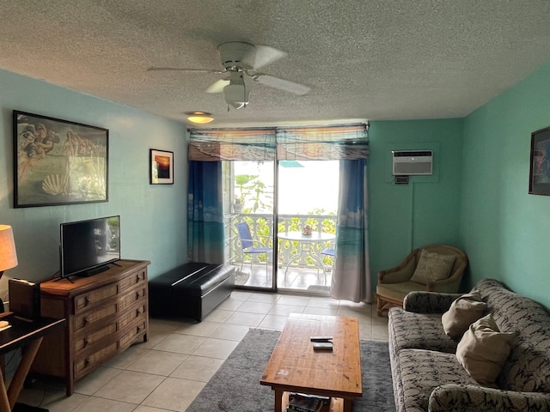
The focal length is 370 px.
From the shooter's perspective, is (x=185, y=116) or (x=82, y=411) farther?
(x=185, y=116)

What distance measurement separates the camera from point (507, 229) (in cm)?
312

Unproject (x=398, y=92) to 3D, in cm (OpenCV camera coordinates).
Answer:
(110, -102, 329)

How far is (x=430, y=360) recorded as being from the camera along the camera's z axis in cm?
243

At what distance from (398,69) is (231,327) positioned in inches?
119

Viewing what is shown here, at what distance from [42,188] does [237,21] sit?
2.22 m

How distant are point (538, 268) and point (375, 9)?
6.77 ft

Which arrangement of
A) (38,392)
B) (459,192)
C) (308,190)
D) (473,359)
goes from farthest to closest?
1. (308,190)
2. (459,192)
3. (38,392)
4. (473,359)

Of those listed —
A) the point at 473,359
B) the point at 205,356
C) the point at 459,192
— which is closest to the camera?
the point at 473,359

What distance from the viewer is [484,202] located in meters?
3.71

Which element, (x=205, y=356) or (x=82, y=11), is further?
(x=205, y=356)

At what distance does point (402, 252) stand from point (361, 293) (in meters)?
0.76

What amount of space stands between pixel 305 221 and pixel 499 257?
3.25m

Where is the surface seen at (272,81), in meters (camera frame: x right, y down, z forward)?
(-0.01, -0.82, 2.43)

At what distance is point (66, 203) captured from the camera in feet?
10.7

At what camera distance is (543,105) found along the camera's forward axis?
2490mm

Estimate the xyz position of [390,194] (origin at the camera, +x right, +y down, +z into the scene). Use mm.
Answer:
(1508, -151, 4812)

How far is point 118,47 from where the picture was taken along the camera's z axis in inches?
88.2

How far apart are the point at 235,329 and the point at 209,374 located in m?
0.97

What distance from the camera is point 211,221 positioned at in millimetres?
5406

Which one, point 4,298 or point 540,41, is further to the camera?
point 4,298

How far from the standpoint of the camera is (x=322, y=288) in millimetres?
5484

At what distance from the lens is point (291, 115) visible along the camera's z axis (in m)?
4.45
